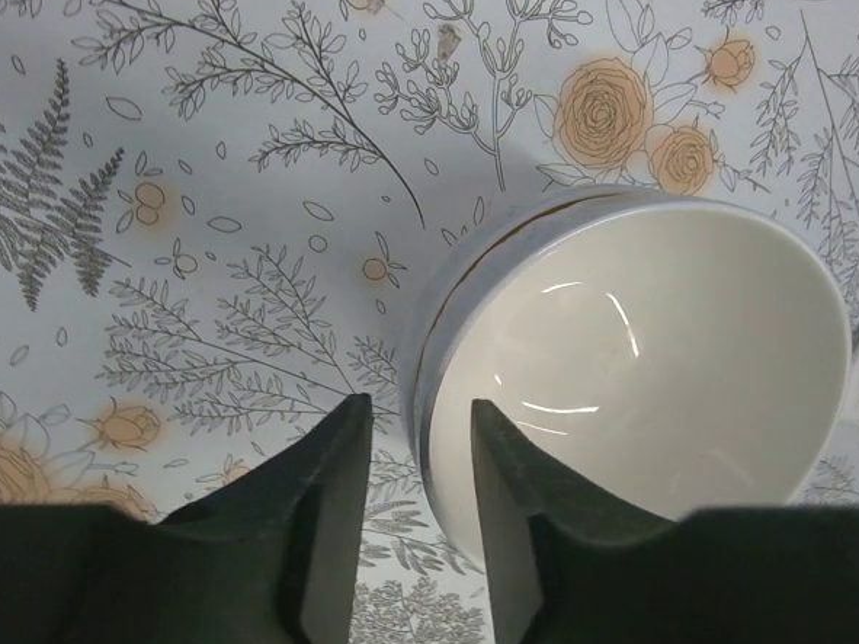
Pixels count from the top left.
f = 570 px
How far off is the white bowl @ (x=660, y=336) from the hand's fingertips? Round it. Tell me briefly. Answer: Approximately 9 centimetres.
